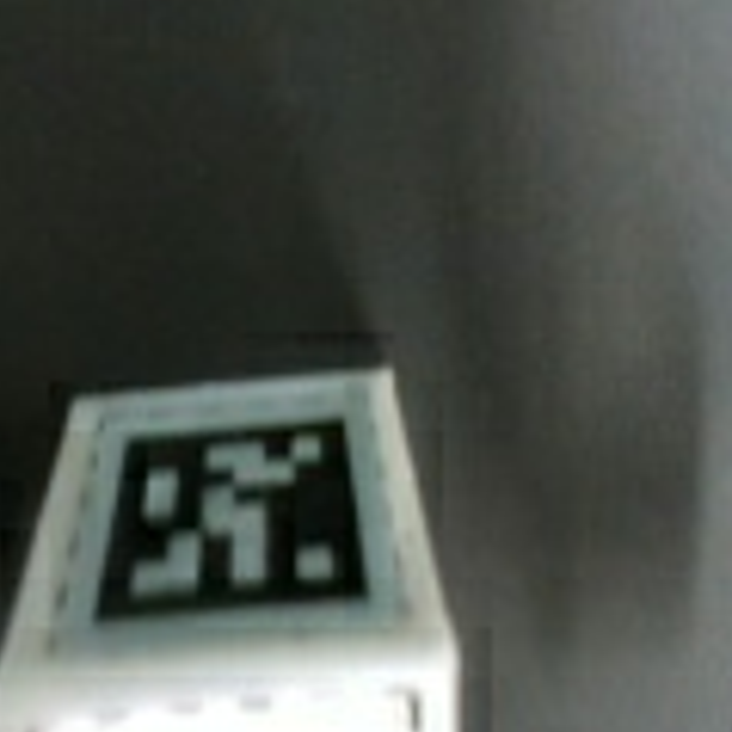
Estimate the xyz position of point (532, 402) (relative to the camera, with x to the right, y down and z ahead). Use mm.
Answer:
(16, 2, 96)

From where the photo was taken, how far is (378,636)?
0.067 metres

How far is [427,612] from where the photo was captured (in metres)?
0.068

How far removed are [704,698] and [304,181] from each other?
5.1 centimetres

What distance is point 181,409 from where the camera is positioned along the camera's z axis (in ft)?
0.290

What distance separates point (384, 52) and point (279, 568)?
0.030 meters

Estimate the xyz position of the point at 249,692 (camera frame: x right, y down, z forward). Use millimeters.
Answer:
(-8, 12, 65)

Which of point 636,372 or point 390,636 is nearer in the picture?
point 390,636

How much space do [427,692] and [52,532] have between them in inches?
1.20

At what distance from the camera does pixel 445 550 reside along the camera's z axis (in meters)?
0.097

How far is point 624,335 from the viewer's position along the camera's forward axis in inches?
3.76

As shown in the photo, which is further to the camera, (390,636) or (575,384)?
(575,384)

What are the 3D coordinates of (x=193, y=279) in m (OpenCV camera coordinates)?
(-0.016, -0.004, 0.089)

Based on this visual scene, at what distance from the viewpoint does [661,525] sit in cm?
10.0

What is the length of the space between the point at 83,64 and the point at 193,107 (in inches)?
0.40

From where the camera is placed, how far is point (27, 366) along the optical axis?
0.088 meters

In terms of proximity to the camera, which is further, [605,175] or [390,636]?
[605,175]

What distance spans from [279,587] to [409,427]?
0.087ft

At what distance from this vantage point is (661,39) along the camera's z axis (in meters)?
0.091

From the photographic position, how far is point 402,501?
3.08 inches
